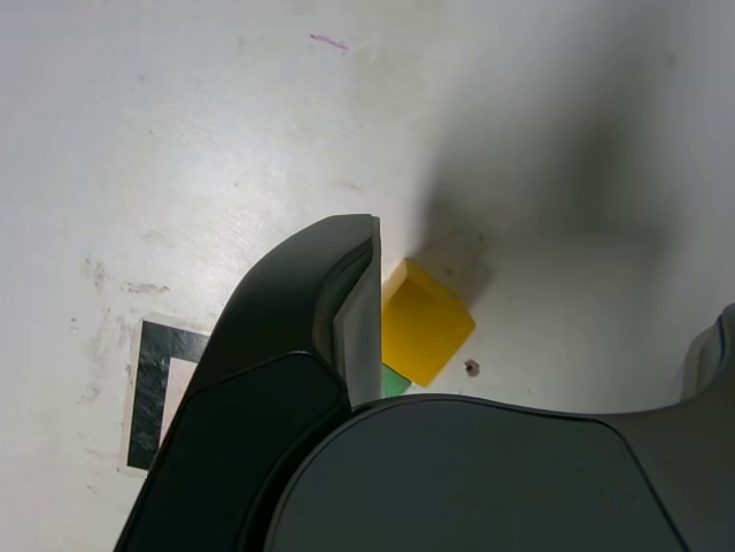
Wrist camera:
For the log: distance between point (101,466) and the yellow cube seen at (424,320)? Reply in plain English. The Euclidean distance from point (101,466) to the yellow cube seen at (424,320) measures 228 millimetres.
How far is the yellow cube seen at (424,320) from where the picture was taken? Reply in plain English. The camera sees the yellow cube seen at (424,320) at a depth of 205 millimetres.
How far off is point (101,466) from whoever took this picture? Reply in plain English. The estimated depth of point (101,466) from the camera is 278 millimetres.
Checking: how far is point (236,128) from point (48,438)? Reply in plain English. A string stretched from point (236,128) to point (48,438) would measure 225 millimetres.
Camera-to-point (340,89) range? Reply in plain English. The estimated depth of point (340,89) from the camera is 218 millimetres.
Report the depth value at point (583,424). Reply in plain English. Measured from the camera, point (583,424) is 60 millimetres away.
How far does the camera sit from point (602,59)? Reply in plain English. As far as I can tell, point (602,59) is 208 millimetres from the camera.
